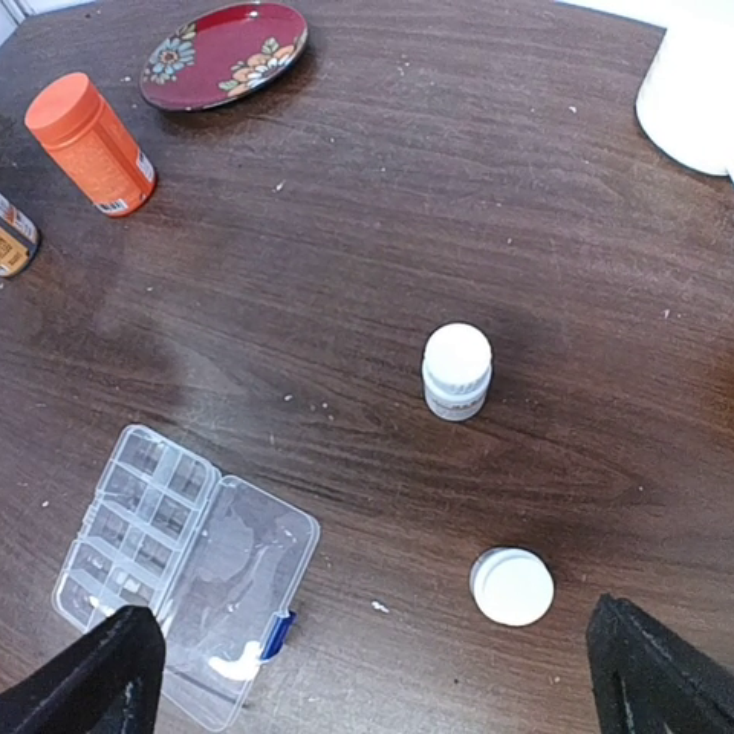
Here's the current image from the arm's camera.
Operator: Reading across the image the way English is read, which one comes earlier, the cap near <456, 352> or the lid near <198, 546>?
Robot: the lid
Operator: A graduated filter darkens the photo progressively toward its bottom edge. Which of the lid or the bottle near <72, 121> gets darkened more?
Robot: the lid
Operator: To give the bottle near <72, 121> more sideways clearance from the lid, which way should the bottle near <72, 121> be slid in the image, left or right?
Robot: left
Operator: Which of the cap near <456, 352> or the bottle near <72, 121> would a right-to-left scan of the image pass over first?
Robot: the cap
